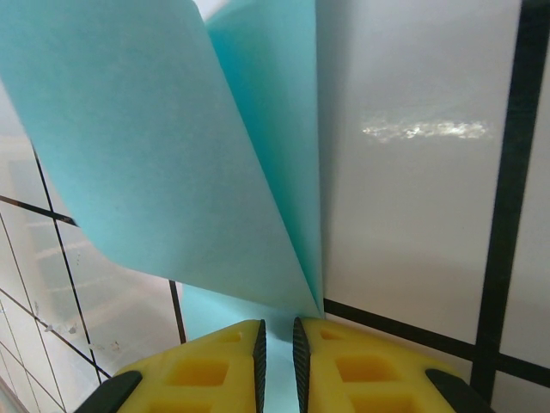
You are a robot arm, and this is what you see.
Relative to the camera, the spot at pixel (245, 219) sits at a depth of 8.4 cm.
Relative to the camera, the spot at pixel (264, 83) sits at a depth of 7.6 cm.
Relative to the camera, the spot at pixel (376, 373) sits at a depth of 7.0 cm.
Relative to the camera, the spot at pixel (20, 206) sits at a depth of 21.1 cm.
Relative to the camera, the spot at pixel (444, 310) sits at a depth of 6.7 cm.
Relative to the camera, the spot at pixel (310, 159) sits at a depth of 7.5 cm.
